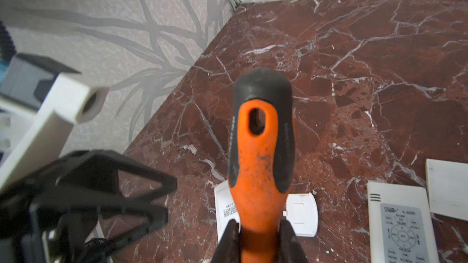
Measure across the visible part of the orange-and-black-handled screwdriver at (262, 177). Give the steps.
Actual size ≈ 2.6 cm
Endpoints: (229, 176), (291, 178)
Apparent size = √((291 - 229)² + (178 - 176)²) = 62 px
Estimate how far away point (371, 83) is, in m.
0.301
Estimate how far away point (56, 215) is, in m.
0.121
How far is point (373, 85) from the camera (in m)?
0.298
